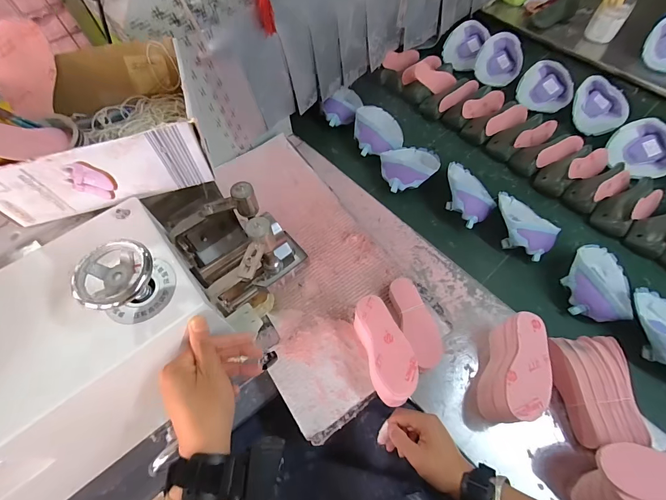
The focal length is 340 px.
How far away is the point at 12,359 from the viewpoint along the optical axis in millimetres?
310

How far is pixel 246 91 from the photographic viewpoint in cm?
66.9

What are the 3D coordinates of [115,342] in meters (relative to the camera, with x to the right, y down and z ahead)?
(-0.202, 0.086, 0.312)

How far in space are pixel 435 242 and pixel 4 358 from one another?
657 mm

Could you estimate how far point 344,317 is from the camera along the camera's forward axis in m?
0.591

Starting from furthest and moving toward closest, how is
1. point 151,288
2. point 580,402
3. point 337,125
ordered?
point 337,125 > point 580,402 > point 151,288

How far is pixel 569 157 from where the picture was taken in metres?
0.732

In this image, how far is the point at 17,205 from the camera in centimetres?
35.7

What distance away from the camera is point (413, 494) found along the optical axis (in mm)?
422

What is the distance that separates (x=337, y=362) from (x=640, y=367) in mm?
520

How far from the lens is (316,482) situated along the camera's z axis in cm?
52.4

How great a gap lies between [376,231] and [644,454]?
501mm

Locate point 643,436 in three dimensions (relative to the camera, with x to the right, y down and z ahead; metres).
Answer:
(0.425, 0.255, 0.460)

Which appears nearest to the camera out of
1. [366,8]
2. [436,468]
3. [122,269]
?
[122,269]

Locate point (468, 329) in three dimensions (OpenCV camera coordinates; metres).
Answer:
(0.235, 0.138, 0.581)

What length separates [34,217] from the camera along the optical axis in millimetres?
379

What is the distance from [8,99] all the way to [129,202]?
0.645 ft

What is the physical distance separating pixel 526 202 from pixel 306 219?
0.492 metres

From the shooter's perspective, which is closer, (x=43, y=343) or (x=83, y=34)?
(x=43, y=343)

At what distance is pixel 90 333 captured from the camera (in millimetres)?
318

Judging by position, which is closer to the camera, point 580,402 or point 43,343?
point 43,343

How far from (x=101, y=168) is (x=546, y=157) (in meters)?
0.819

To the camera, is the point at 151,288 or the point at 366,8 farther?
the point at 366,8
